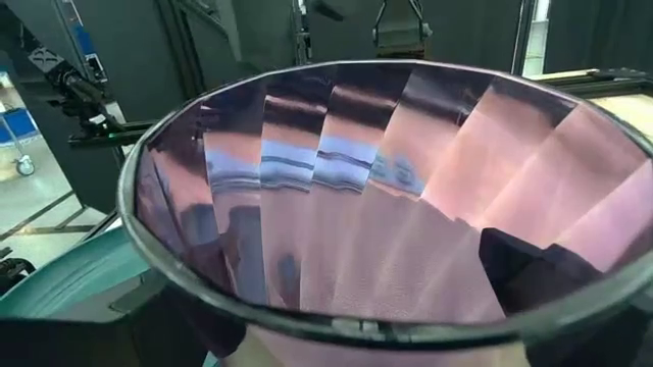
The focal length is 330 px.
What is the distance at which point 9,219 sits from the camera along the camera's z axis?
2153 millimetres

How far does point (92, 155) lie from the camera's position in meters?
1.838

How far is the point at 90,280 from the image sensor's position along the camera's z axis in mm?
265

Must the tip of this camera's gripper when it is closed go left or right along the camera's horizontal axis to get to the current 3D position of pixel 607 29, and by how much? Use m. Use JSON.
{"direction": "right", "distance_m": 0.958}

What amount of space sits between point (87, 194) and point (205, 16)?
2081 millimetres

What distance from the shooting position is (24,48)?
556 millimetres

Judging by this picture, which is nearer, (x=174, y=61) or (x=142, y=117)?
(x=174, y=61)

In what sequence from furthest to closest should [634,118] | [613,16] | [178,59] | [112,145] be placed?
[613,16] > [112,145] > [178,59] > [634,118]

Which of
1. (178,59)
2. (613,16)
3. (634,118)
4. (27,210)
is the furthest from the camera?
(27,210)

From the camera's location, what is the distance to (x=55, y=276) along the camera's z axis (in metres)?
0.257

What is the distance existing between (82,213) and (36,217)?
0.313 metres

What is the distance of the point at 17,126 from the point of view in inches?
113.39

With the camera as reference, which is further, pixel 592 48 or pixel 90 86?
pixel 592 48

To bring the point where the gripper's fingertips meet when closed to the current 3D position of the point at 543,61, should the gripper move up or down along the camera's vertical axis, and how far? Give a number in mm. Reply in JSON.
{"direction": "up", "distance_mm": 486}

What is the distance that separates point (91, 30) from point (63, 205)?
1563 mm

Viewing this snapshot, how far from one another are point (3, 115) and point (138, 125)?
10.525 ft

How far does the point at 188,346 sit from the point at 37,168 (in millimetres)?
3836

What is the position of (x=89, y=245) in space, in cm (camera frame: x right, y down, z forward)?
(-20.7, 5.1, 28.4)

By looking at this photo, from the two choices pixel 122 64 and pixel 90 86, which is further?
pixel 122 64

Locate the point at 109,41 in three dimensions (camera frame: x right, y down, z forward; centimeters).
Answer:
(-83.0, -54.9, 124.2)

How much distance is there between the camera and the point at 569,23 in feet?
3.808

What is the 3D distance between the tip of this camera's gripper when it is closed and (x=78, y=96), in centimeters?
70.6

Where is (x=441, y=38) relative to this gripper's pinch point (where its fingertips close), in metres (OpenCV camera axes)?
(0.396, -0.552, 1.080)

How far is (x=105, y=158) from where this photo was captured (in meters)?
1.801

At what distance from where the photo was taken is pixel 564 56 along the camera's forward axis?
1212 mm

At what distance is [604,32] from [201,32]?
135.1 centimetres

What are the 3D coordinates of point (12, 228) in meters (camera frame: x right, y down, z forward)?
(-1.967, 0.267, 2.043)
